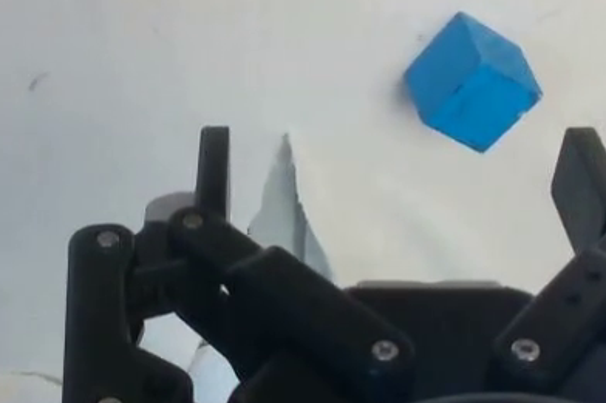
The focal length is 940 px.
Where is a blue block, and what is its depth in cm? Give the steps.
Pixel: (470, 82)
Endpoints: (430, 43), (513, 126)
Size in pixels = √((513 - 430)² + (126 - 43)²) = 117 px
True size ≈ 6.8 cm
Distance from the camera = focal length × true size / size in pixels = 940 × 6.8 / 117 = 54.6 cm
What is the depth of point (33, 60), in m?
0.540
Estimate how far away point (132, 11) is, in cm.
52.1
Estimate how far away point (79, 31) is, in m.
0.528
